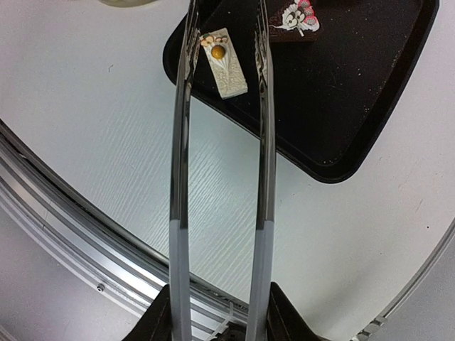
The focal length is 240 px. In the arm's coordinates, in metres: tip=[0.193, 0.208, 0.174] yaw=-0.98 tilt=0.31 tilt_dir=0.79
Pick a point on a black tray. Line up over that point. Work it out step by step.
Black tray: at (340, 83)
Going straight down, the gripper lands at: (231, 193)
Error right in the image ≈ 0.125 m
Error up in the image ≈ 0.124 m
Image right, in the arm's axes = (cos(yaw), sin(yaw)) = (cos(-0.98), sin(-0.98)) = (0.557, -0.830)
Image up, in the arm's axes = (-sin(yaw), cos(yaw)) = (0.830, 0.557)
Move = error right × image right + error up × image up = 0.125 × (0.557, -0.830) + 0.124 × (0.830, 0.557) = (0.173, -0.035) m
Target = tip + move = (0.193, 0.208) + (0.173, -0.035) = (0.366, 0.173) m
Distance to move = √(0.173² + (-0.035)²) = 0.177 m
Lined up to begin with (within 0.02 m)? 0.177 ≥ 0.02, so no
